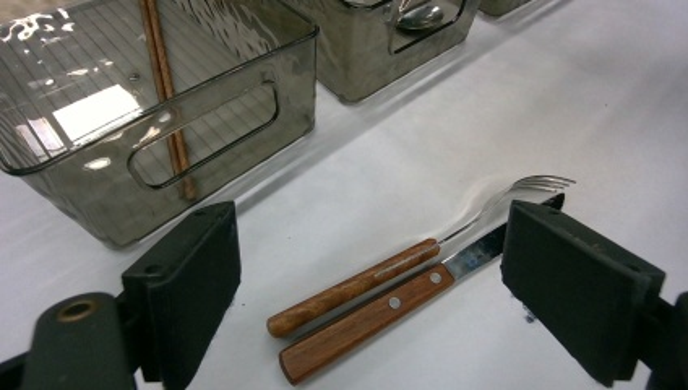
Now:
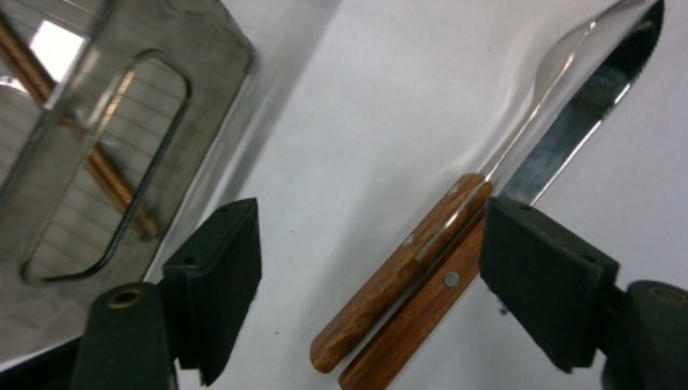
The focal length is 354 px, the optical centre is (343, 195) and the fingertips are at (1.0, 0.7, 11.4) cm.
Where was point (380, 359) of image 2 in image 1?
[321, 343]
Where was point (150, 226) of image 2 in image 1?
[190, 191]
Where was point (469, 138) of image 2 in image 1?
[433, 225]
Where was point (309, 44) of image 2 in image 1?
[349, 136]
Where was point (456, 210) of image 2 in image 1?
[413, 254]
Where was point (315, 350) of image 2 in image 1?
[274, 315]
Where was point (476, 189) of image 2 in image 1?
[431, 248]
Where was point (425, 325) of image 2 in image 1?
[365, 329]
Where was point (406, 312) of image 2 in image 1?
[353, 315]
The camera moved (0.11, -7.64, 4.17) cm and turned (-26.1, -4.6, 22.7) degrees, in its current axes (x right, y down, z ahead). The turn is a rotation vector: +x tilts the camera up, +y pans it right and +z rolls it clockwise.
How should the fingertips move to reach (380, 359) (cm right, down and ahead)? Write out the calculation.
Same point in image 1: (321, 343)
Lens distortion: small
With the camera's turn undone = (321, 343) rotated by (26.1, 4.6, -22.7) degrees = (374, 170)
Parallax in y = 170 − 359 = -189 px
Pixels from centre = 170 − 195 = -25 px
Depth = (focal length × move down − pixels from centre × move ahead) / parallax = (354 × (-7.64) − (-25) × 4.17) / (-189) = (-2704.56 − (-104.25)) / (-189) = -2600.31 / (-189) = 13.8 cm
Right of the camera = (x − centre x) × depth / focal length = (380 − 343) × 13.8 / 354 = 1.4 cm
Down from the camera = (y − centre y) × depth / focal length = (359 − 195) × 13.8 / 354 = 6.4 cm
Offset = (right, down, depth) − fingertips = (1.4, 6.4, 13.8) − (1.0, 0.7, 11.4) = (0.4, 5.7, 2.4) cm
Between the fingers? no
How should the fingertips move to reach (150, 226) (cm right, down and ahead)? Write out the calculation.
Same point in image 1: (190, 191)
Lens distortion: small
With the camera's turn undone = (190, 191) rotated by (26.1, 4.6, -22.7) degrees = (190, 85)
Parallax in y = 85 − 226 = -141 px
Pixels from centre = 85 − 195 = -110 px
Depth = (focal length × move down − pixels from centre × move ahead) / parallax = (354 × (-7.64) − (-110) × 4.17) / (-141) = (-2704.56 − (-458.7)) / (-141) = -2245.86 / (-141) = 15.9 cm
Right of the camera = (x − centre x) × depth / focal length = (150 − 343) × 15.9 / 354 = -8.7 cm
Down from the camera = (y − centre y) × depth / focal length = (226 − 195) × 15.9 / 354 = 1.4 cm
Offset = (right, down, depth) − fingertips = (-8.7, 1.4, 15.9) − (1.0, 0.7, 11.4) = (-9.7, 0.7, 4.5) cm
Between the fingers? no
